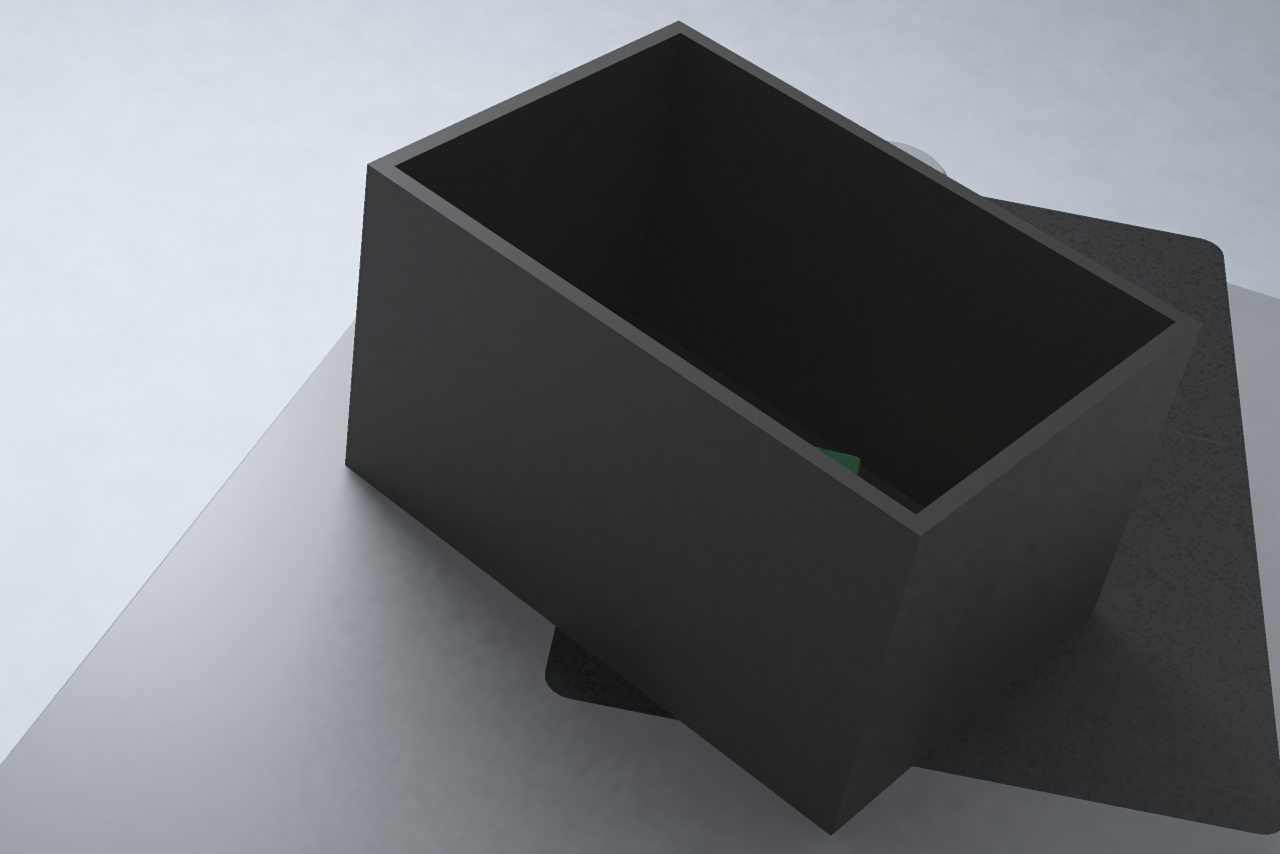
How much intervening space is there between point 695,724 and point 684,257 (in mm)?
351

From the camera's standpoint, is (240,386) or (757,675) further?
(240,386)

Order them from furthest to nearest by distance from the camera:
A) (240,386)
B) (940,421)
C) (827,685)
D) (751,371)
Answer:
(240,386) > (751,371) > (940,421) > (827,685)

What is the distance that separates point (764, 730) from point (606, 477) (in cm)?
15.8

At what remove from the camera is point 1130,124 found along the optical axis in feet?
9.945

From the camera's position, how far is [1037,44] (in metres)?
3.160

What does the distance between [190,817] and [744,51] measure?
203.2 centimetres

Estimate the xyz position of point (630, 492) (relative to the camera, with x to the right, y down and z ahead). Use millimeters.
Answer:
(-5, 35, 1205)

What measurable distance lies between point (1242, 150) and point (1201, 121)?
2.96 inches

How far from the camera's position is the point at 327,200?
265.0 cm

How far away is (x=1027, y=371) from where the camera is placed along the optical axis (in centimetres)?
131.8

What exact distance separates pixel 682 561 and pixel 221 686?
0.260 m

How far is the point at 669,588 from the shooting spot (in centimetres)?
121.7

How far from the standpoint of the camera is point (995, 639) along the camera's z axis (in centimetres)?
125.2

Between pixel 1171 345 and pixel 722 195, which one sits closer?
pixel 1171 345

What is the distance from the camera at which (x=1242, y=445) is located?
1518mm

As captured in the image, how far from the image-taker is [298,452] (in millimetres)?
1385

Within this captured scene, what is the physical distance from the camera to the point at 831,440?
1453mm

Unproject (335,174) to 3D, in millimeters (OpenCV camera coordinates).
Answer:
(-359, -298, 2692)

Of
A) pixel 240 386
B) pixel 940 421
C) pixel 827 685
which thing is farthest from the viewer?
pixel 240 386

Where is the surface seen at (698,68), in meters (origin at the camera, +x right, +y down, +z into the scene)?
(0.036, -0.219, 1.394)

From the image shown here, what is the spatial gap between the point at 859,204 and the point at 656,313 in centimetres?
20.9

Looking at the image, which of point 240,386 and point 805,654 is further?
point 240,386
